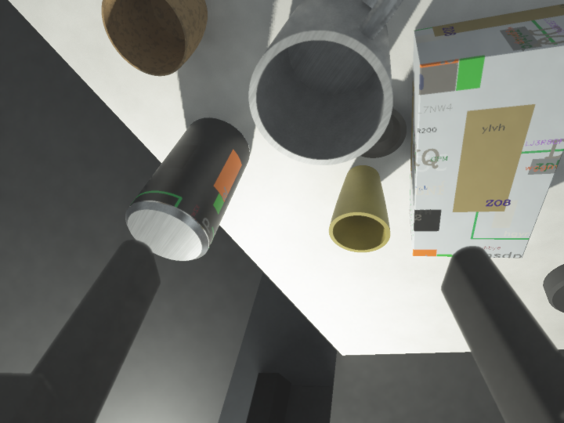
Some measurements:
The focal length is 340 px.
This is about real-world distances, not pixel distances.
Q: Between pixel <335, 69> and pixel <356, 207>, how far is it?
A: 106 mm
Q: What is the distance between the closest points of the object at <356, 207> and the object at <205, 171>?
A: 88 mm
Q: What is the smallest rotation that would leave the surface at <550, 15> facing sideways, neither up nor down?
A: 0 degrees
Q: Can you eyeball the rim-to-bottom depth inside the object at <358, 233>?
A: 69 mm
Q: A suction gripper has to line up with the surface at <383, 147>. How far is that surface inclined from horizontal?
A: 53 degrees
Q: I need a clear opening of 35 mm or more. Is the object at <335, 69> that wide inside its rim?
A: Yes
